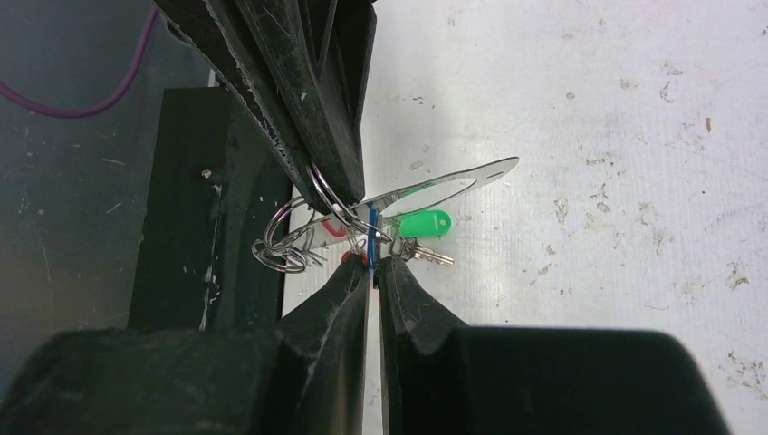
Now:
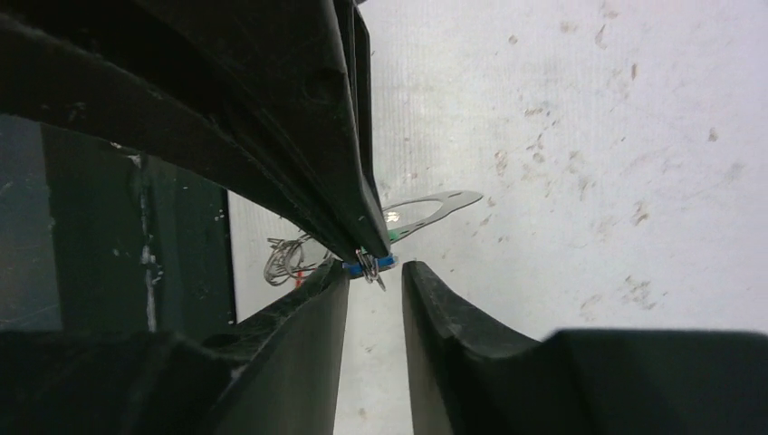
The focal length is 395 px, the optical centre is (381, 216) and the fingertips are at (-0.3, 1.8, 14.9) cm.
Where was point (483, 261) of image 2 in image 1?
[541, 314]
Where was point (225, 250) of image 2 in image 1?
[278, 278]
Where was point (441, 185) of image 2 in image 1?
[496, 229]
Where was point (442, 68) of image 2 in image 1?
[499, 120]
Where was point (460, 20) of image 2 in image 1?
[517, 79]
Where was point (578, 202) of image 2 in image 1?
[654, 257]
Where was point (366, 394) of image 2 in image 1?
out of view
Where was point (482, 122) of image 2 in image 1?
[539, 170]
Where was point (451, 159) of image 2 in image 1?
[507, 204]
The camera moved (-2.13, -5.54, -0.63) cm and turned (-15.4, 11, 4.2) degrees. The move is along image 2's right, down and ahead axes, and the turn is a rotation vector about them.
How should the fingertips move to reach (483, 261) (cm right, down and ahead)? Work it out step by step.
In image 1: (541, 314)
Lens distortion: small
Corrected for the turn = (541, 314) rotated by (15.4, -11, -4.2) degrees = (457, 195)
Parallax in y = 195 - 261 = -66 px
Pixels from centre = 195 - 216 = -21 px
Depth = (focal length · move down - pixels from centre · move ahead) / parallax = (395 · (-5.54) - (-21) · (-0.63)) / (-66) = (-2188.3 - 13.23) / (-66) = -2201.53 / (-66) = 33.4 cm
Right of the camera = (x - centre x) · depth / focal length = (483 - 381) · 33.4 / 395 = 8.6 cm
Down from the camera = (y - centre y) · depth / focal length = (261 - 216) · 33.4 / 395 = 3.8 cm
From the fingertips = (right, down, depth) - fingertips = (8.6, 3.8, 33.4) - (-0.3, 1.8, 14.9) = (8.9, 2.0, 18.5) cm
Would the fingertips close on that exact spot? no
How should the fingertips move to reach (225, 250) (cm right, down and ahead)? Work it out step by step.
In image 1: (278, 278)
Lens distortion: small
Corrected for the turn = (278, 278) rotated by (15.4, -11, -4.2) degrees = (194, 182)
Parallax in y = 182 - 250 = -68 px
Pixels from centre = 182 - 216 = -34 px
Depth = (focal length · move down - pixels from centre · move ahead) / parallax = (395 · (-5.54) - (-34) · (-0.63)) / (-68) = (-2188.3 - 21.42) / (-68) = -2209.72 / (-68) = 32.5 cm
Right of the camera = (x - centre x) · depth / focal length = (225 - 381) · 32.5 / 395 = -12.8 cm
Down from the camera = (y - centre y) · depth / focal length = (250 - 216) · 32.5 / 395 = 2.8 cm
From the fingertips = (right, down, depth) - fingertips = (-12.8, 2.8, 32.5) - (-0.3, 1.8, 14.9) = (-12.5, 1.0, 17.6) cm
Would the fingertips close on that exact spot? no
